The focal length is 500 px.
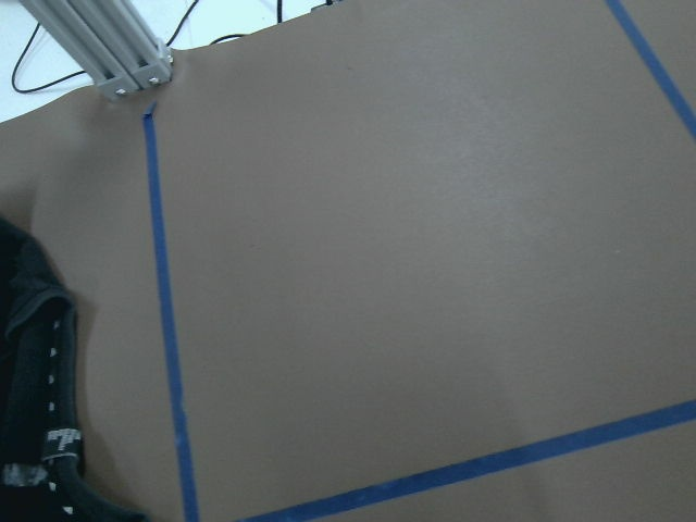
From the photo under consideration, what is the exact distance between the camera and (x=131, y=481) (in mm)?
332

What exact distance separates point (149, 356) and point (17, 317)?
0.368 feet

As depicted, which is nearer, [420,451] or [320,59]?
[420,451]

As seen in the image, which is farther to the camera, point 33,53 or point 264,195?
point 33,53

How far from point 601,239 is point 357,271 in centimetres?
16.4

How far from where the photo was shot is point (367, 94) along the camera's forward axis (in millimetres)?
415

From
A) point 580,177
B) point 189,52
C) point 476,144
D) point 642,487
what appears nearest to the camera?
point 642,487

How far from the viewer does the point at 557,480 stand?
0.932ft

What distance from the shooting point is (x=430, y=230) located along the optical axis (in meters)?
0.358

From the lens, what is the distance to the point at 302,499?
0.307m

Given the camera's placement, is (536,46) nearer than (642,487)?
No

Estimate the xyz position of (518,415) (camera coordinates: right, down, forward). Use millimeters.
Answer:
(101, 94, 300)

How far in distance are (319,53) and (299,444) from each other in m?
0.322

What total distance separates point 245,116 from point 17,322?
0.240m

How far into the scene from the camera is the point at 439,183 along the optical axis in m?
0.370

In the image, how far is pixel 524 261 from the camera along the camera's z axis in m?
0.335

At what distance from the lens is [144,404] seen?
35.1 cm

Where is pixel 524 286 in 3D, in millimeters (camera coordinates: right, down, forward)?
(115, 18, 329)

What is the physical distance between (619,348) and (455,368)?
9.8cm

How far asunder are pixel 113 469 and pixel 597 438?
1.008ft

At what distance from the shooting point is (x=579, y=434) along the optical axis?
11.44 inches

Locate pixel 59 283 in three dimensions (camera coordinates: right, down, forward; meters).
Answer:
(-0.234, 0.019, 0.404)

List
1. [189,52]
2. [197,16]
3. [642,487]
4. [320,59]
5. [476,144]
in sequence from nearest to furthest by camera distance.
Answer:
[642,487], [476,144], [320,59], [189,52], [197,16]
